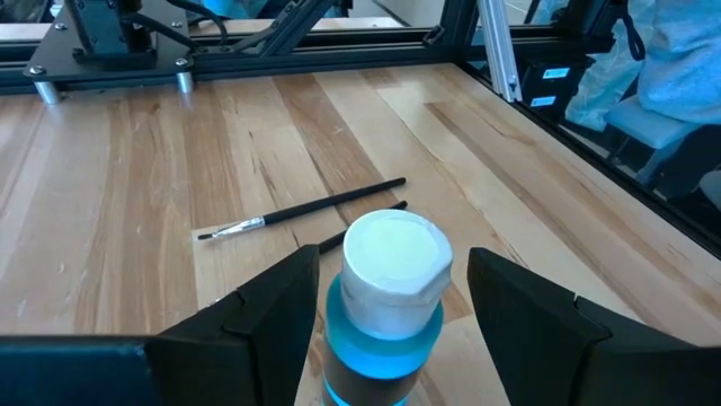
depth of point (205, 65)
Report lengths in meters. about 0.349 meters
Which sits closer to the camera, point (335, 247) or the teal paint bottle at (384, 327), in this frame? the teal paint bottle at (384, 327)
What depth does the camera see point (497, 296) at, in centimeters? about 8.6 centimeters
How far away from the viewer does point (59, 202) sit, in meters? about 0.222 meters
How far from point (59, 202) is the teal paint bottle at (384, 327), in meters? about 0.237 meters
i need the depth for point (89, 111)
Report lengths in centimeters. about 30.0 centimeters
